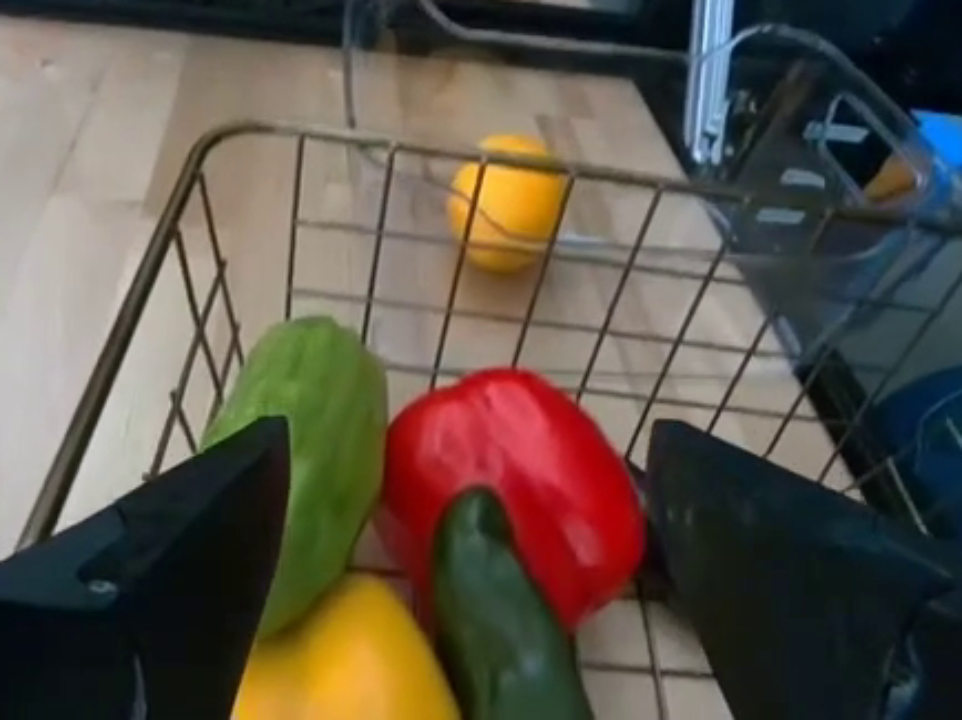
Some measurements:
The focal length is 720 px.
1. Would it be wrong to deny that the red pepper at x=499, y=486 is to the right of the yellow pepper at x=344, y=665, from the camera's perspective?
[A] no
[B] yes
B
2. Making a two-panel strip of the red pepper at x=499, y=486 and the yellow pepper at x=344, y=665 arranged as they are in the photo, which panel goes on the right, the red pepper at x=499, y=486 or the yellow pepper at x=344, y=665?
[A] the red pepper
[B] the yellow pepper
A
3. Plotting raw top-origin pixel (x, y) centers on a standard y-up chart, which point sits nearer the chart's bottom, the yellow pepper at x=344, y=665 or the red pepper at x=499, y=486?
[A] the yellow pepper
[B] the red pepper
B
